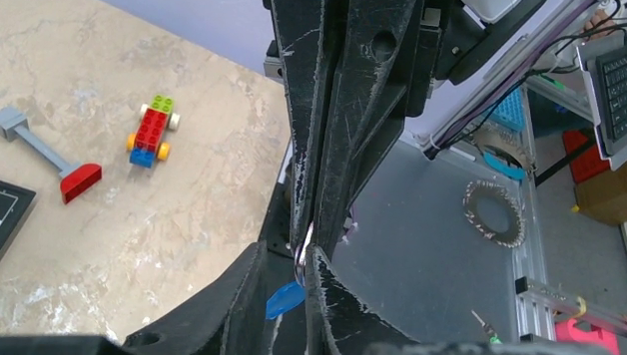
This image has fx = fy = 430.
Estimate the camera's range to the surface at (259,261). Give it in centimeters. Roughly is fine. Approximately 12 cm.
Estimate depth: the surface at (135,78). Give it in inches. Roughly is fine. Depth: 29 in.
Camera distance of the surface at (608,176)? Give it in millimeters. About 2513 mm from the camera.
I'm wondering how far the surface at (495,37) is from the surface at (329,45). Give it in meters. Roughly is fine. That's roughly 0.39 m.
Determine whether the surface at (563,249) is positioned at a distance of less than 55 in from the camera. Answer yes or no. No.
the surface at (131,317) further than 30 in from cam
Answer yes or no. No.
